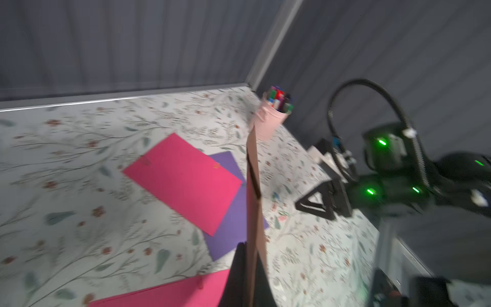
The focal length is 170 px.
the bright pink paper document @ (195, 186) width across: 14.3 centimeters.
length of the bright pink paper document @ (195, 186): 21.2 centimeters.
